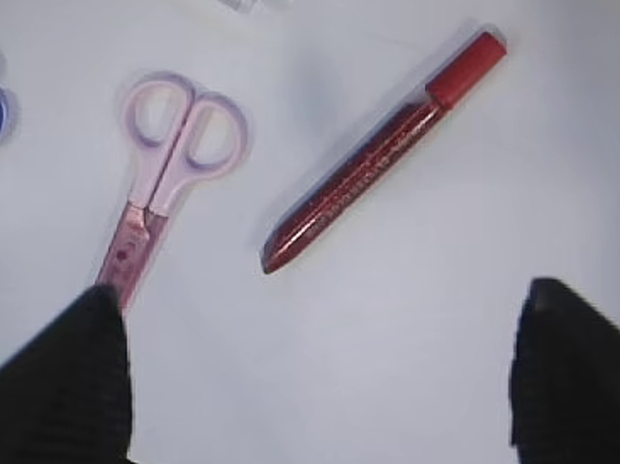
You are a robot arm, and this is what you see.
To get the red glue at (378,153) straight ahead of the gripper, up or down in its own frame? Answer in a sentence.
To aim directly at the red glue at (378,153), the end effector must shift, in its own frame, down.
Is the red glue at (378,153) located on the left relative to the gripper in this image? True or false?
False
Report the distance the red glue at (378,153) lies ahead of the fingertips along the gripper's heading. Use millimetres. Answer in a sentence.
The remaining forward travel before the fingers are even with the red glue at (378,153) is 192 mm.
